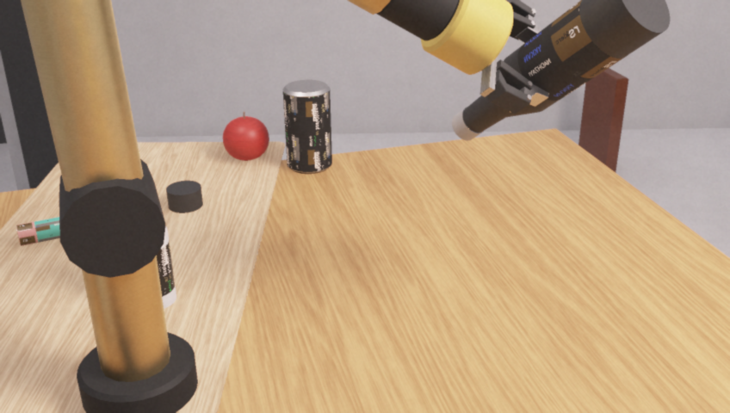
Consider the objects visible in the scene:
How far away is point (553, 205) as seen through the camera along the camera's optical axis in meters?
1.070

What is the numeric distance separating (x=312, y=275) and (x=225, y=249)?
124 mm

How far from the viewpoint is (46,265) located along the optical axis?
3.091 feet

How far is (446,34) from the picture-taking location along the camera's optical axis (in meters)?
0.667

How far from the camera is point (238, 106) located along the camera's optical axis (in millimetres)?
3510

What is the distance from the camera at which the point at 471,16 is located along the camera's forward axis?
0.661 m

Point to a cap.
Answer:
[184,196]

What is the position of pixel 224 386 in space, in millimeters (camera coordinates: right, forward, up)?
(-129, 746, -165)

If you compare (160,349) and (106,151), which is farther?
(160,349)

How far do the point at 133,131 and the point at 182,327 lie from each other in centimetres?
26.9

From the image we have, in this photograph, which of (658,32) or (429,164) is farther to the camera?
(429,164)

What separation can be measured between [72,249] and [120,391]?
143 millimetres

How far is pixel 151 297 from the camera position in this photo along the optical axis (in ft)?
2.221

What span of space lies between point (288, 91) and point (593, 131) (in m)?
2.254

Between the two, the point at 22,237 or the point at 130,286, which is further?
the point at 22,237

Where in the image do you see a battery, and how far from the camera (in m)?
(38, 231), 0.977 m

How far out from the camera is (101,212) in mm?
610

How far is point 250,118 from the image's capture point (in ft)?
3.910

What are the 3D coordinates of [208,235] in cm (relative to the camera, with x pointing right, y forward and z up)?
(-19.2, 100.3, -3.6)
